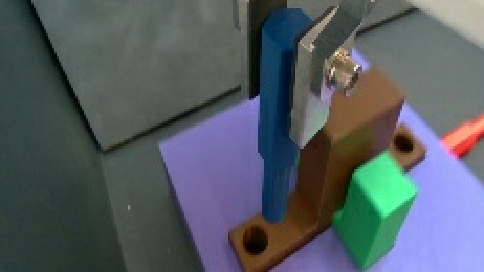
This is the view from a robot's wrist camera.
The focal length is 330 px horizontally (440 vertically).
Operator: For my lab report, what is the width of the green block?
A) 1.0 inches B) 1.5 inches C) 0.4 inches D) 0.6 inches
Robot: B
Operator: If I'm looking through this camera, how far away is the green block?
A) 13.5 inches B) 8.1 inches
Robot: B
